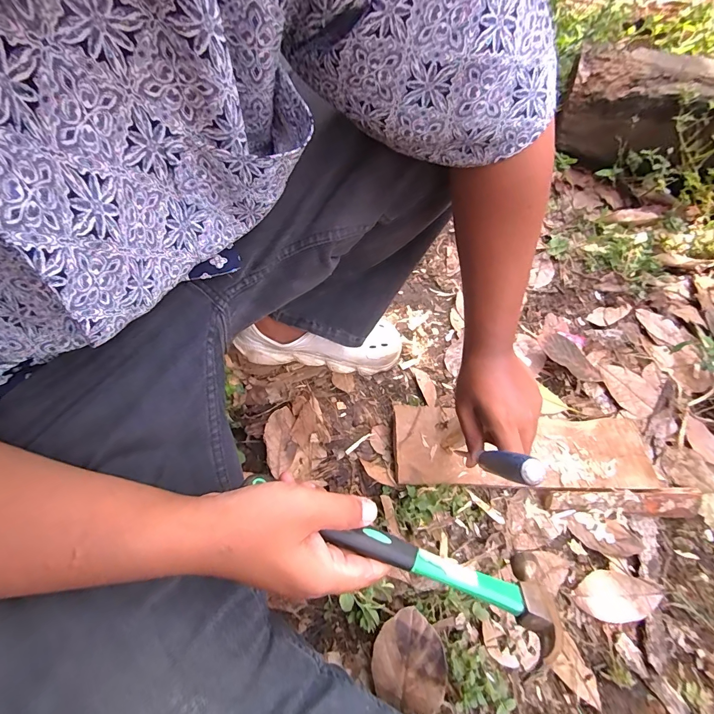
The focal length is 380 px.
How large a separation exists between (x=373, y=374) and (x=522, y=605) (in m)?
0.40

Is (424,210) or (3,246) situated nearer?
(3,246)

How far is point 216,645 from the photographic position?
25.5 cm

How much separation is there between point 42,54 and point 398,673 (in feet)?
1.81

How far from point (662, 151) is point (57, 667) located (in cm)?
115.1

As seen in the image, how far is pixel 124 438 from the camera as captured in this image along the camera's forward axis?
0.28 m

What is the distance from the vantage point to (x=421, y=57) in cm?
21.7

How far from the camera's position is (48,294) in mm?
204

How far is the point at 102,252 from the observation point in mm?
199

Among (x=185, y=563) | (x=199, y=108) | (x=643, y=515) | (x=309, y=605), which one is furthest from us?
(x=643, y=515)

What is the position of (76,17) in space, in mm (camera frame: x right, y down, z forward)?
(-113, -137, 153)

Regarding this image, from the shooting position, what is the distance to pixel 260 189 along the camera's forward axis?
25.0 centimetres

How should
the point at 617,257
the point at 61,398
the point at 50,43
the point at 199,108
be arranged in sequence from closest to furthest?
the point at 50,43
the point at 199,108
the point at 61,398
the point at 617,257

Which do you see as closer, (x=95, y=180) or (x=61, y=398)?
(x=95, y=180)

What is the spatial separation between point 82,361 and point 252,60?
236 mm

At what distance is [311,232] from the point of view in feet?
1.16

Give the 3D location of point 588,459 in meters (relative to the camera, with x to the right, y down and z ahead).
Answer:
(0.349, 0.154, 0.570)

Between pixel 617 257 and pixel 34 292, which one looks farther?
pixel 617 257

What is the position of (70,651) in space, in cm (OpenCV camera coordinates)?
(-15.9, 16.3, 21.1)

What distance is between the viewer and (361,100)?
245 mm

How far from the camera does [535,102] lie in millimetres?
250

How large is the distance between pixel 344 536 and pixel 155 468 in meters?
0.16

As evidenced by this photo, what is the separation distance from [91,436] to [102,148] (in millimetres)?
194
